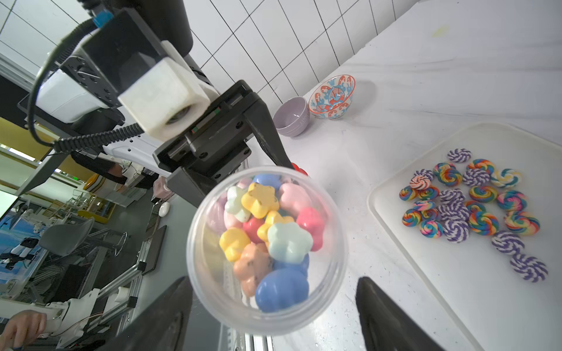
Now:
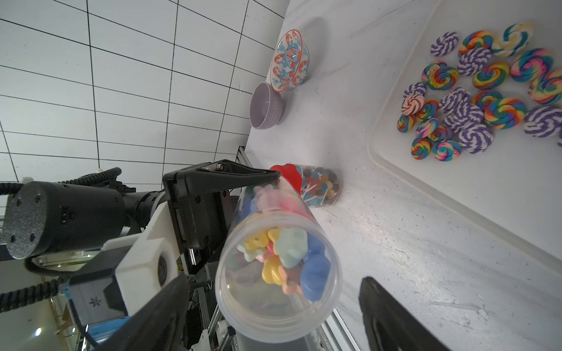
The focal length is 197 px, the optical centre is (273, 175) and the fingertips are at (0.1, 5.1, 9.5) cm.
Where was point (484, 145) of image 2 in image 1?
[460, 238]
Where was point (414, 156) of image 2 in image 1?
[403, 221]
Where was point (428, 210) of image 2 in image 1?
[396, 269]
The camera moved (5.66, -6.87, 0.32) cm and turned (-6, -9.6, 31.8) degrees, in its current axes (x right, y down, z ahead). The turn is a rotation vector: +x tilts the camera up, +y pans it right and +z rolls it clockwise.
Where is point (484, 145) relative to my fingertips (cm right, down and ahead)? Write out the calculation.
Same point in image 1: (460, 238)
Lens distortion: small, but non-square pixels can throw off triangulation
Depth by eye ≈ 20.6 cm
Right of the camera ≈ 22.2 cm
Down from the camera ≈ -3.0 cm
Offset = (right, down, depth) - fingertips = (22.2, -3.0, 20.6) - (0.1, 5.1, 9.5) = (22.1, -8.1, 11.1) cm
Would closing now pinch that exact spot? no
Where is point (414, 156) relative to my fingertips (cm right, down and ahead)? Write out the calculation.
Same point in image 1: (403, 221)
Lens distortion: small, but non-square pixels can throw off triangulation
Depth by eye ≈ 26.3 cm
Right of the camera ≈ 18.9 cm
Down from the camera ≈ -2.4 cm
Offset = (right, down, depth) - fingertips = (18.9, -2.4, 26.3) - (0.1, 5.1, 9.5) = (18.8, -7.5, 16.8) cm
Would closing now pinch that exact spot? no
